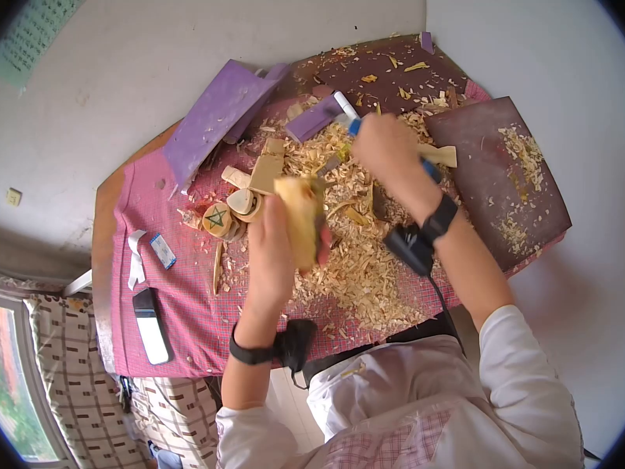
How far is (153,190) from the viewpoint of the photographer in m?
0.463

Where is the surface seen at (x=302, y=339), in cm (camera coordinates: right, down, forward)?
(-1.2, 12.1, 26.0)

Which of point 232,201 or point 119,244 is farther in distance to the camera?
point 119,244

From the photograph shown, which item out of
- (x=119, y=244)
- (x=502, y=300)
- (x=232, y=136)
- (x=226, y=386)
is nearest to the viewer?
(x=502, y=300)

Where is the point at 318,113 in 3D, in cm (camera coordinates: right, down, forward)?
(1.0, -20.4, 36.9)

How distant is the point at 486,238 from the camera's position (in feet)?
0.945

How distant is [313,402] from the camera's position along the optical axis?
1.402 feet

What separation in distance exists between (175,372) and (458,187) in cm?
58.1

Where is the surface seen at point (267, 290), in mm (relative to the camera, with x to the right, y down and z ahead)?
(-40, 49, 207)

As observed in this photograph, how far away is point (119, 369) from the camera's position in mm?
369

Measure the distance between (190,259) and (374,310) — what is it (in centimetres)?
31.6

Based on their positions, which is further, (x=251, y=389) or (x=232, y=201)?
(x=232, y=201)

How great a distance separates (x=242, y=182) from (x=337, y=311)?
0.833 ft

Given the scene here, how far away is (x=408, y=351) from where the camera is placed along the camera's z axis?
396 millimetres

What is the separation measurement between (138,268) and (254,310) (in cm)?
37.1

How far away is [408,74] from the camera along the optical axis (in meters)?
0.377

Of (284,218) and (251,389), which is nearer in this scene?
(284,218)

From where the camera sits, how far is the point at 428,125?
0.326 meters

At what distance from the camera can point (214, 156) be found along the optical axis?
1.348ft

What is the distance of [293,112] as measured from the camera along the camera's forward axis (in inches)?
15.93

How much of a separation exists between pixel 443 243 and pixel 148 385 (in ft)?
3.966

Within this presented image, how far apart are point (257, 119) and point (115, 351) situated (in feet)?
2.084

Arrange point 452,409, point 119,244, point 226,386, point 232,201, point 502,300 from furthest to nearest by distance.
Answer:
1. point 119,244
2. point 232,201
3. point 226,386
4. point 502,300
5. point 452,409
